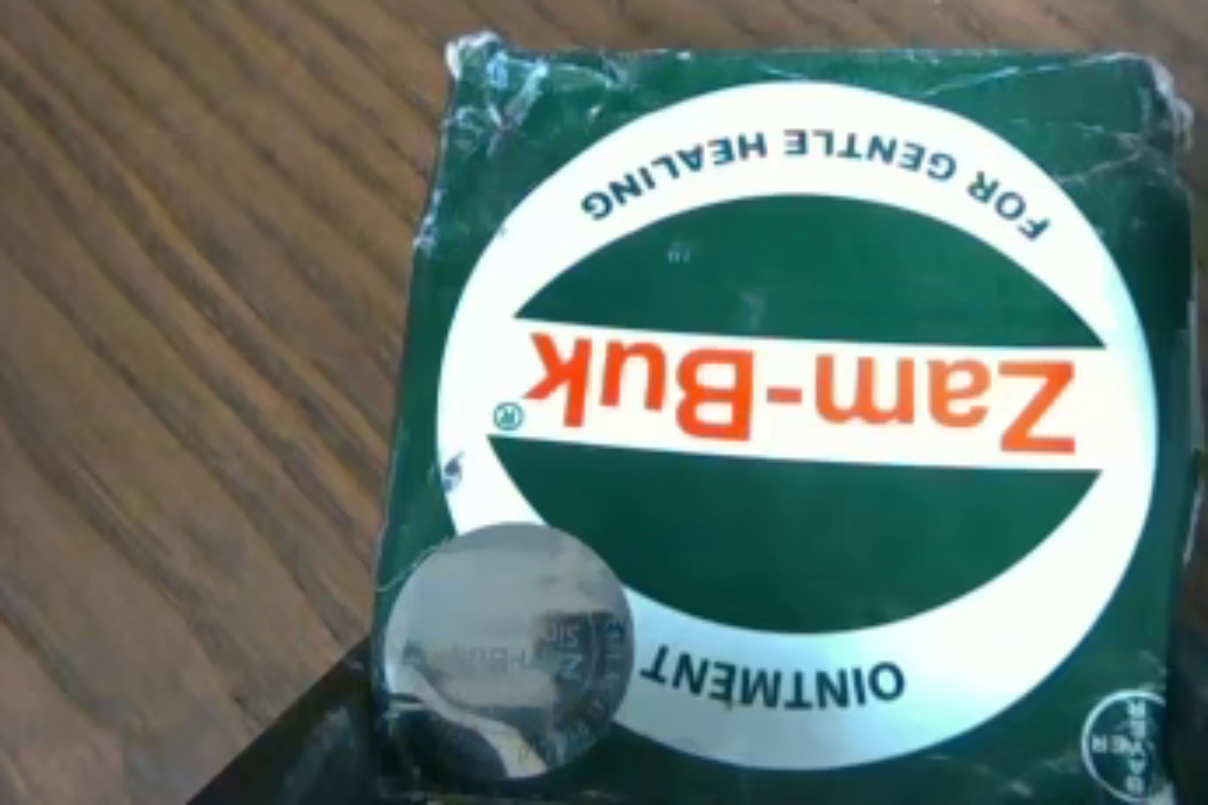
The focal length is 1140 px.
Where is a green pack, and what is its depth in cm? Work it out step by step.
Pixel: (803, 337)
Edge pixels: (401, 417), (1198, 447)
Span in the image = √((1198 − 401)² + (447 − 417)²) = 798 px
Actual span ≈ 5.8 cm
Distance from the camera = focal length × actual span ÷ span in the image = 1140 × 5.8 ÷ 798 = 8.3 cm
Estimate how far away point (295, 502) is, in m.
0.112
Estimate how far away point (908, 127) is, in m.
0.088
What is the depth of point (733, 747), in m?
0.075
